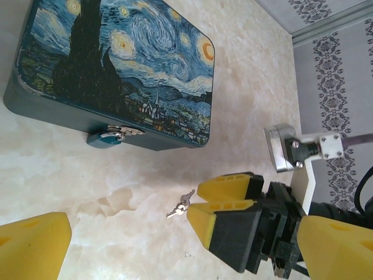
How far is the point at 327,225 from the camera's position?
80mm

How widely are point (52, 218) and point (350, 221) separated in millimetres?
247

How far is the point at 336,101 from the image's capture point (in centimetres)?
67.6

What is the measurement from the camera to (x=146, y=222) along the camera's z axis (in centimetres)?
26.5

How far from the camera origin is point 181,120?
0.713 feet

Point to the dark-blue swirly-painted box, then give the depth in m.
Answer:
(116,64), 0.174 m

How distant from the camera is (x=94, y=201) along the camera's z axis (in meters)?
0.225

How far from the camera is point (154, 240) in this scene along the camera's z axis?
269mm

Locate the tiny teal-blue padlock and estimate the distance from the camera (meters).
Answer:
(108, 137), 0.211 meters

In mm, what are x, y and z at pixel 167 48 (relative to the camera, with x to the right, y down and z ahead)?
(-14, -88, 214)

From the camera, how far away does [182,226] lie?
302 millimetres

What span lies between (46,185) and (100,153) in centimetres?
5.6

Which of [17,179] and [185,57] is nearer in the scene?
[17,179]

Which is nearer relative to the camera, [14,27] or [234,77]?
[14,27]

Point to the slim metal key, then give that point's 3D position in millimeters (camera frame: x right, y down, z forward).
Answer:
[180,205], at (-2, 84, 304)

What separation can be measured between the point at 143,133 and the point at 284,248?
5.93 inches

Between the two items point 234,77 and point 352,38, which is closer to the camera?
point 234,77

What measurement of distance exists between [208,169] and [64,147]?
0.208m

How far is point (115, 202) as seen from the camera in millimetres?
241

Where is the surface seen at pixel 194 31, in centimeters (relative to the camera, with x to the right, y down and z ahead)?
(1.3, -11.8, 24.4)
